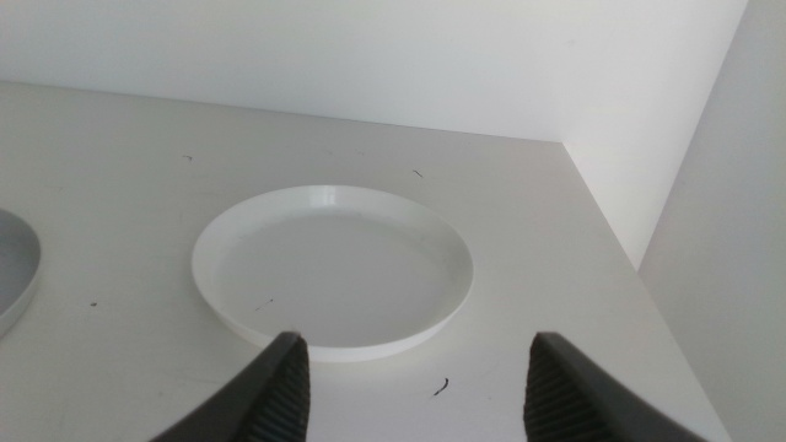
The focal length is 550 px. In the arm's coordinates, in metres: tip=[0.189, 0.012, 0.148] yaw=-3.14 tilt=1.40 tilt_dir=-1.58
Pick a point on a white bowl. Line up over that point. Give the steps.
White bowl: pixel (332, 271)
Spot straight below the gripper: below the image
Error right in the image ~ -0.036 m
Error up in the image ~ 0.228 m
Image right, in the arm's axes = (cos(yaw), sin(yaw)) = (cos(-3.14), sin(-3.14)) = (-1.000, -0.002)
Image up, in the arm's axes = (-sin(yaw), cos(yaw)) = (0.002, -1.000)
Move = error right * image right + error up * image up = -0.036 * (-1.000, -0.002) + 0.228 * (0.002, -1.000) = (0.036, -0.228) m
Goal = tip + move = (0.189, 0.012) + (0.036, -0.228) = (0.225, -0.216) m
Length of the move = sqrt(0.036**2 + (-0.228)**2) = 0.231 m
Lined up before the move (within 0.02 m)? 0.231 >= 0.02, so no
